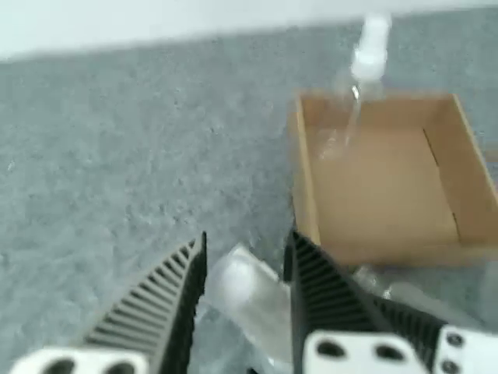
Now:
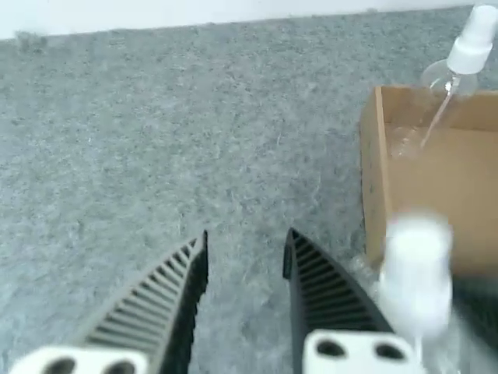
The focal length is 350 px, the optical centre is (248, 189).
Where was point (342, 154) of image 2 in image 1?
[273, 160]
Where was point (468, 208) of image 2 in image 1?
[388, 202]
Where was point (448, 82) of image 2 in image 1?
[354, 87]
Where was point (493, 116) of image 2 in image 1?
[405, 117]
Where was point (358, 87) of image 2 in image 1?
[284, 97]
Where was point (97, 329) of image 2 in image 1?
on the gripper
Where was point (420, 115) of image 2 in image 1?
[338, 119]
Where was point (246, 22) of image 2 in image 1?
[175, 38]
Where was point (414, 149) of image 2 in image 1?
[337, 151]
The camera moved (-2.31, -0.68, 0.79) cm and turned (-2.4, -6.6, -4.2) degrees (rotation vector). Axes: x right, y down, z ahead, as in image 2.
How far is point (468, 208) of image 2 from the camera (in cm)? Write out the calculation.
Match in image 1: (388, 202)
Lens distortion: small
With the camera's turn undone = (388, 202) rotated by (2.4, 6.6, 4.2) degrees = (436, 200)
Parallax in x = 436 - 468 = -32 px
Pixels from centre = 436 - 248 = 188 px
Depth = (focal length × move right - pixels from centre × move ahead) / parallax = (350 × (-2.31) - 188 × 0.79) / (-32) = (-808.5 - 148.52) / (-32) = -957.02 / (-32) = 29.9 cm
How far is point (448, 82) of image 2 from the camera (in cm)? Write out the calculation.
Match in image 1: (354, 87)
Lens distortion: small
With the camera's turn undone = (354, 87) rotated by (2.4, 6.6, 4.2) degrees = (410, 76)
Parallax in x = 410 - 448 = -38 px
Pixels from centre = 410 - 248 = 162 px
Depth = (focal length × move right - pixels from centre × move ahead) / parallax = (350 × (-2.31) - 162 × 0.79) / (-38) = (-808.5 - 127.98) / (-38) = -936.48 / (-38) = 24.6 cm
